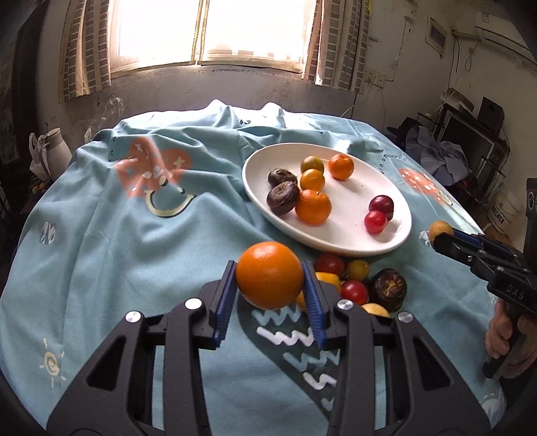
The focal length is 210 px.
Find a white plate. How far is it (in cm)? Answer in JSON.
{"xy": [344, 233], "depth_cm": 24.3}
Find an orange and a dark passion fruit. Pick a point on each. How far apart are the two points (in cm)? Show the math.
Orange: pixel (269, 274), depth ~ 9.9 cm
Dark passion fruit: pixel (282, 197), depth ~ 22.8 cm
Gap across the image ~ 5.0 cm
Depth gap = 22.8 - 9.9 = 12.9 cm
Straight-line distance = sqrt(gap across the image**2 + depth gap**2) = sqrt(5.0**2 + 12.9**2) = 13.8 cm
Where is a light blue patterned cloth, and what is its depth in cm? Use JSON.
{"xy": [114, 239], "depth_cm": 16.7}
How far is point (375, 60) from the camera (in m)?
0.865
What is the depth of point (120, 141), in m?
0.277
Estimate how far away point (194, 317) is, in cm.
7.1
